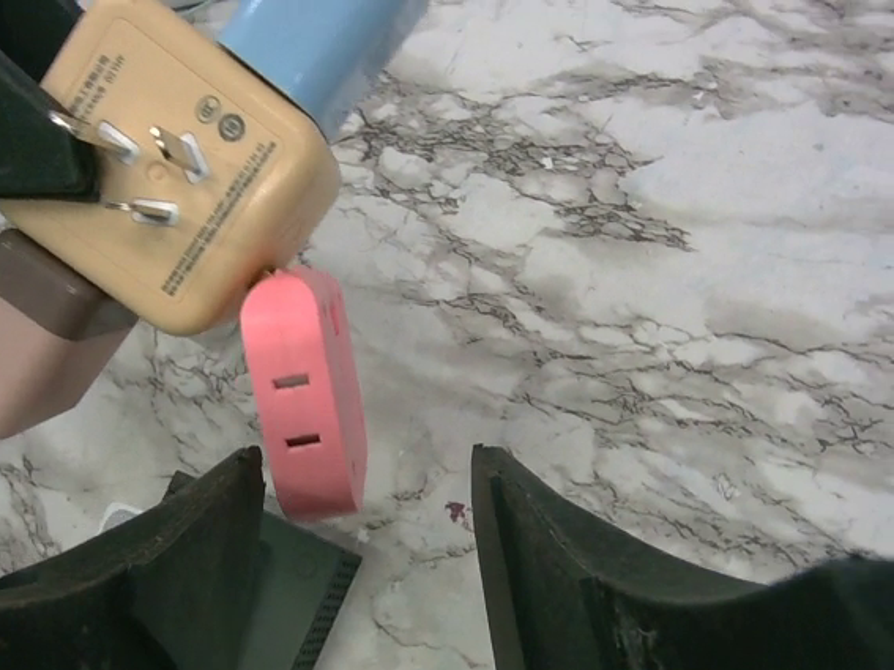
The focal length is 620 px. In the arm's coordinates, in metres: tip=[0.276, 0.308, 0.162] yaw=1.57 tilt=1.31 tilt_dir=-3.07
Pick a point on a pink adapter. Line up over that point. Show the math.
Pink adapter: pixel (297, 335)
Where the gripper would land: (370, 463)
Offset right in the picture ≈ -0.003 m
Offset up in the picture ≈ 0.015 m
Picture right, in the arm's axes = (cos(yaw), sin(yaw)) = (cos(1.57), sin(1.57)) = (0.001, 1.000)
Picture up, in the arm's axes = (-sin(yaw), cos(yaw)) = (-1.000, 0.001)
Move = offset right × picture right + offset up × picture up = -0.003 × (0.001, 1.000) + 0.015 × (-1.000, 0.001) = (-0.015, -0.003) m
Target = tip + move = (0.276, 0.308) + (-0.015, -0.003) = (0.261, 0.305) m
Length of the move = √((-0.015)² + (-0.003)²) = 0.015 m
Lined up to begin with (within 0.02 m)? 0.015 < 0.02, so yes
